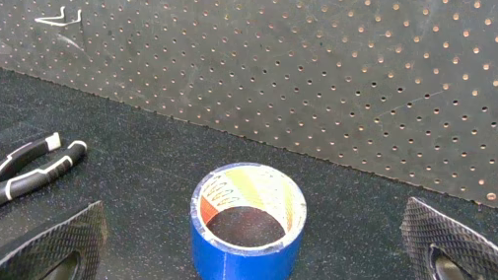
Operator: If the tape roll at [249, 220] were nudged slightly to the right in the image, would the gap between it and the pliers at [25, 183] in the photo shrink?
Robot: no
Operator: From the camera's view, which side of the pliers at [25, 183] should you push, left or right, to slide it toward the tape roll at [249, 220]?
Robot: left
